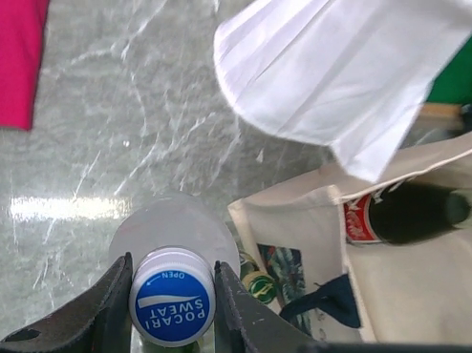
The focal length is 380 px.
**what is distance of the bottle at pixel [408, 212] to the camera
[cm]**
Around 30.8 cm.

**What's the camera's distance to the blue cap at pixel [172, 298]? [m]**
The depth is 0.123 m.

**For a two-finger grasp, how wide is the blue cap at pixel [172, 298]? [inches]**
Around 0.9 in across.

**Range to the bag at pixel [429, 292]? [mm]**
417 mm, roughly.

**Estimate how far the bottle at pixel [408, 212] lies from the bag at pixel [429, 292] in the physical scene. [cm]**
Close to 16.5 cm.

